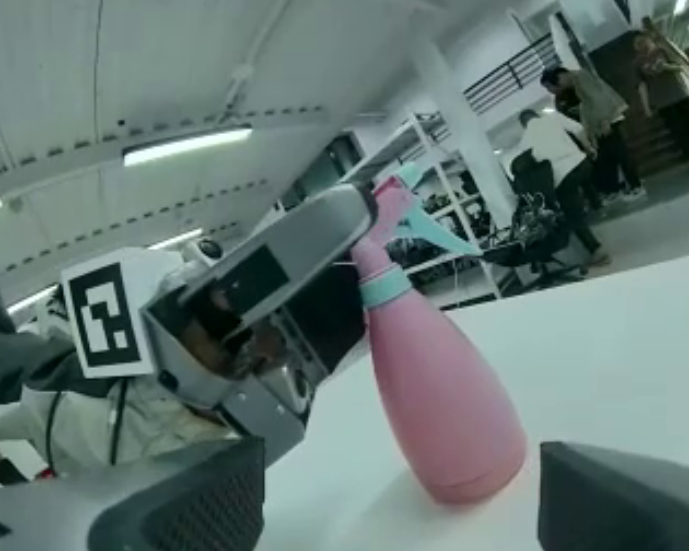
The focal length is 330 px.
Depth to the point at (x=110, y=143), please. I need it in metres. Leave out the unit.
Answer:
2.59
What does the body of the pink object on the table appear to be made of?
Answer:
It appears to be made of plastic.
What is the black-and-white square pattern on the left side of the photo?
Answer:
It is a printed fiducial marker attached to a device.
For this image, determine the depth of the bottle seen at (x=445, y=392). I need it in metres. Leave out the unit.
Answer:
0.19
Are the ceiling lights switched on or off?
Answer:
The ceiling lights are switched on.
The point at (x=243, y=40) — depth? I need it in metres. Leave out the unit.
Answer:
2.25
